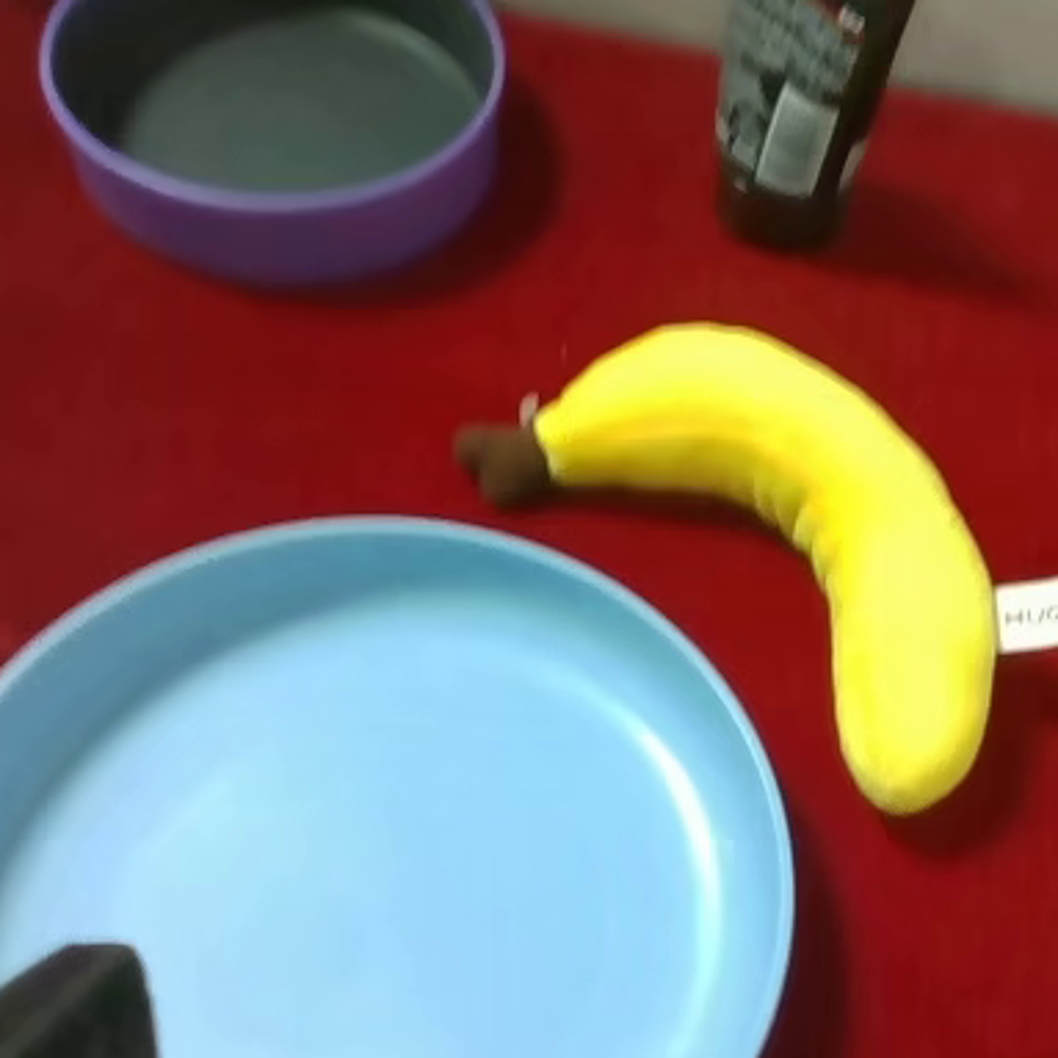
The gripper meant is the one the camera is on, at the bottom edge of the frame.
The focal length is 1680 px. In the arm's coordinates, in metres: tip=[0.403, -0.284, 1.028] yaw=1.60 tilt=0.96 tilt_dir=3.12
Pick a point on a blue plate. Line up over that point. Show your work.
Blue plate: pixel (418, 810)
Where the gripper would land: below the image
Error right in the image ≈ -0.059 m
Error up in the image ≈ 0.157 m
Image right, in the arm's axes = (cos(yaw), sin(yaw)) = (cos(1.60), sin(1.60)) = (-0.029, 1.000)
Image up, in the arm's axes = (-sin(yaw), cos(yaw)) = (-1.000, -0.029)
Move = error right × image right + error up × image up = -0.059 × (-0.029, 1.000) + 0.157 × (-1.000, -0.029) = (-0.155, -0.064) m
Target = tip + move = (0.403, -0.284) + (-0.155, -0.064) = (0.248, -0.348) m
Length of the move = √((-0.155)² + (-0.064)²) = 0.168 m
Lined up already (within 0.02 m)? 0.168 ≥ 0.02, so no
